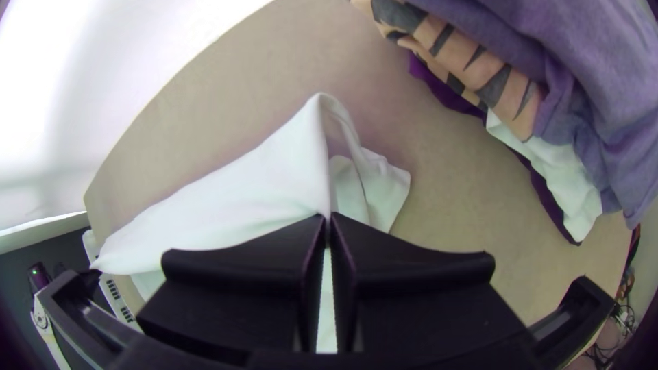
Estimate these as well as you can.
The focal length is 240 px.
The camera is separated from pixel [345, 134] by 7.2 inches.
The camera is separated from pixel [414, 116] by 7.0 inches.
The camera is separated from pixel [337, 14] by 7.2 inches.
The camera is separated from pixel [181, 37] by 9.3 inches.
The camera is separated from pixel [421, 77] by 6.0 inches.
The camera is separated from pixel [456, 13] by 3.3 inches.
